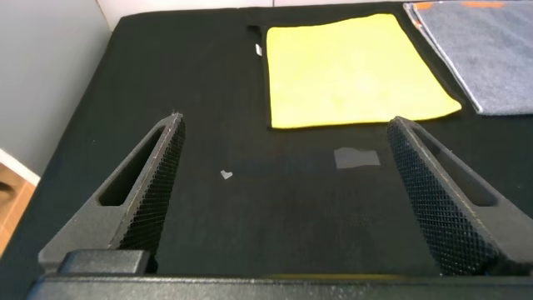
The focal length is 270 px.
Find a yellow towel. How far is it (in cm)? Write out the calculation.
Position in the image: (351, 75)
Edge pixels: (269, 75), (426, 65)
Apparent size = √((426 − 269)² + (75 − 65)²) = 157 px
Physical size ≈ 28.2 cm
Distance = focal length × physical size / apparent size = 270 × 28.2 / 157 = 48.5 cm
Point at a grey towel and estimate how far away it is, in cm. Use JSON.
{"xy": [480, 37], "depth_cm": 52.1}
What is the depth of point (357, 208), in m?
0.315
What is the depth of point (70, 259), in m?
0.060
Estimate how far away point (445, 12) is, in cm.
57.8
